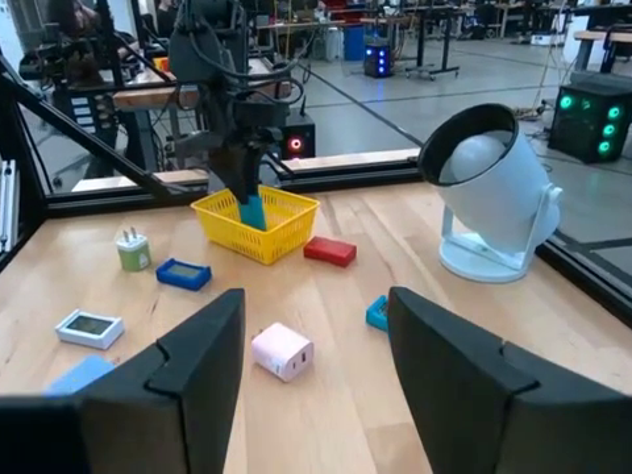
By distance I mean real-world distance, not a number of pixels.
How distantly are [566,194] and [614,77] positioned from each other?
3.457 ft

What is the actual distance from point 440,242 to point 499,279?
0.108m

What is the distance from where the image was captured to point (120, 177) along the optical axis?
33.14 inches

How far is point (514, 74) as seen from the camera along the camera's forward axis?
4.923m

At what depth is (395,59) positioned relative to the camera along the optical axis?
528.6 cm

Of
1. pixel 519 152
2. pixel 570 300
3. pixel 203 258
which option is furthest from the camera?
pixel 203 258

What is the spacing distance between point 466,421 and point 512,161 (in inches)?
16.30

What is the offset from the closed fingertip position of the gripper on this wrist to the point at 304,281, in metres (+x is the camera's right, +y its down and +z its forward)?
(-0.017, 0.036, 0.420)

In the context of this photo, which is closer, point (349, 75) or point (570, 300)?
point (570, 300)

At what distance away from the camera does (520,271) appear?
1.708ft

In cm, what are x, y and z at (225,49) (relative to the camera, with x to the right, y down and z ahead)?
(-10.5, -21.8, 48.6)

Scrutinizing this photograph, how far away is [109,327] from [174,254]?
17.7 cm

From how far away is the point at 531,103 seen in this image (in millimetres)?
3981

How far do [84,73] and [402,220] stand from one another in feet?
6.205

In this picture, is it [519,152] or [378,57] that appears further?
[378,57]

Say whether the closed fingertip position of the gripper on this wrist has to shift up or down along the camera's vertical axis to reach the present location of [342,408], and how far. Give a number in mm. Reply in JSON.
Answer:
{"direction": "down", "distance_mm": 126}

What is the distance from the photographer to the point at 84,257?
0.588 metres

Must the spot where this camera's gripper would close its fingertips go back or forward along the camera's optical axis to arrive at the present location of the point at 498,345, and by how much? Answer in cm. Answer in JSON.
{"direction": "back", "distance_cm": 3.5}

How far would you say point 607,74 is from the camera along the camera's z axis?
10.418 feet

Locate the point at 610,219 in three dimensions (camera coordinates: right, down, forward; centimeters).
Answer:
(161.0, -9.8, 246.6)

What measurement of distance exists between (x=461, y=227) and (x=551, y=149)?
132.71 inches

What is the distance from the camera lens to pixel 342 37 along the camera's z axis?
5.394 m

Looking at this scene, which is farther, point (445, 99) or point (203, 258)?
point (445, 99)

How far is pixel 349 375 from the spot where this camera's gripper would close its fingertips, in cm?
30.5

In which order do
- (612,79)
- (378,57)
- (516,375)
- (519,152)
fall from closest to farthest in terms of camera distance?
(516,375), (519,152), (612,79), (378,57)

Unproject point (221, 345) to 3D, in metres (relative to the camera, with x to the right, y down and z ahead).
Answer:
(-0.017, 0.020, 0.077)

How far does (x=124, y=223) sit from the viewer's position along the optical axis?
2.254 feet
